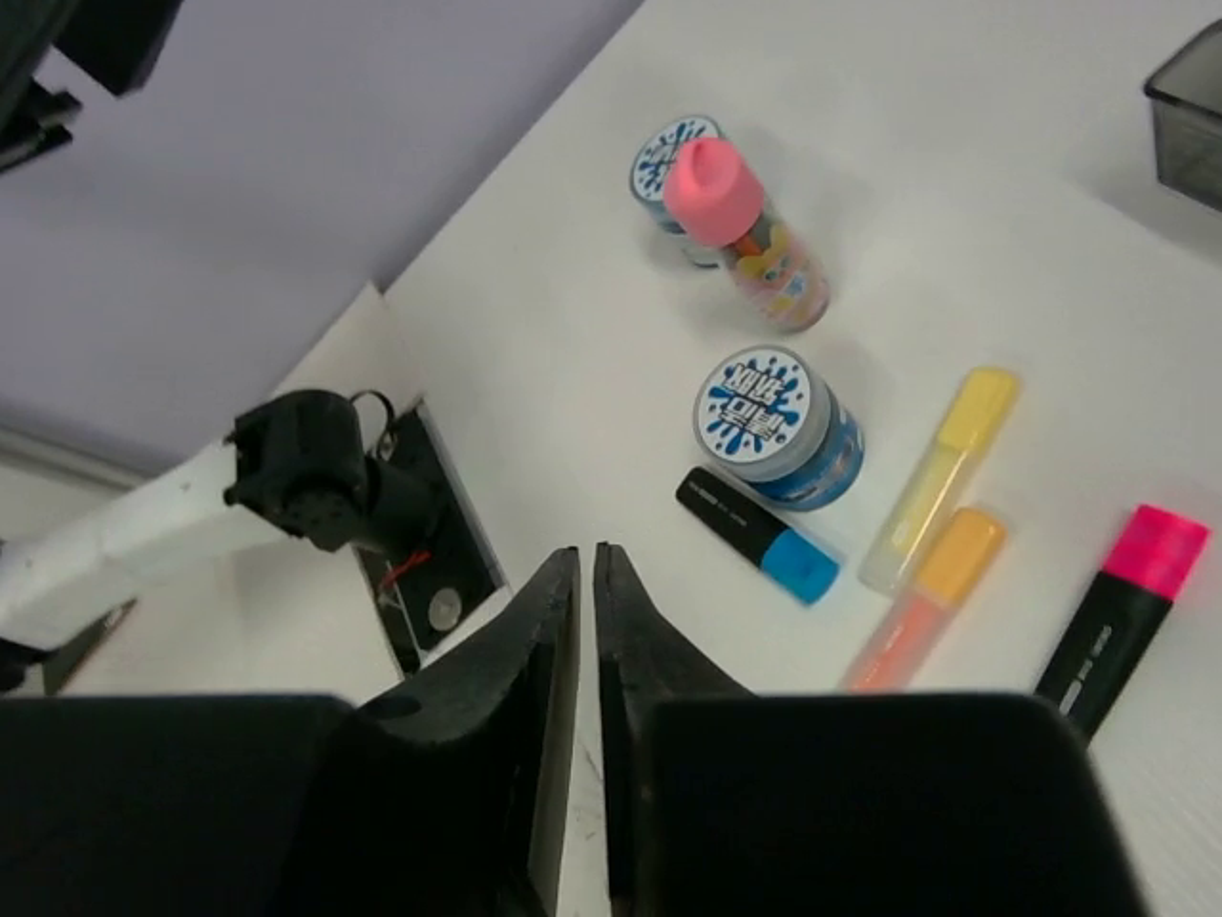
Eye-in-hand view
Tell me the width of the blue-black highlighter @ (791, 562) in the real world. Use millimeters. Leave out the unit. 26
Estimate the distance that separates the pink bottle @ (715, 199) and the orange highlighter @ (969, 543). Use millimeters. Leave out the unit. 189
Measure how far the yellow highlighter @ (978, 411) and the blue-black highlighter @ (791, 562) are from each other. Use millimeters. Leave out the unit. 112
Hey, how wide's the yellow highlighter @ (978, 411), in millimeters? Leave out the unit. 22
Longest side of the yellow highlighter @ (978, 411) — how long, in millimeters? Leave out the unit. 119
